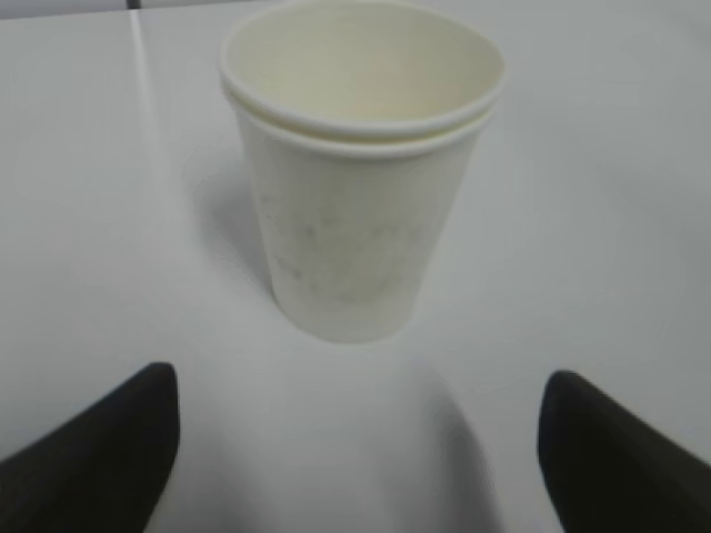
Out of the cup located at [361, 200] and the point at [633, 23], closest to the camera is the cup located at [361, 200].
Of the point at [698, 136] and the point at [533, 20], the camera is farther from the point at [533, 20].
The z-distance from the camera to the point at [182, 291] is 18.3 centimetres.
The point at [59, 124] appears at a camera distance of 25.0 centimetres.
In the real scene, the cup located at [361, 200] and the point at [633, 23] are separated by 37.6 centimetres, point to point.
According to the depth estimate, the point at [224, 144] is 25.0 centimetres from the camera.
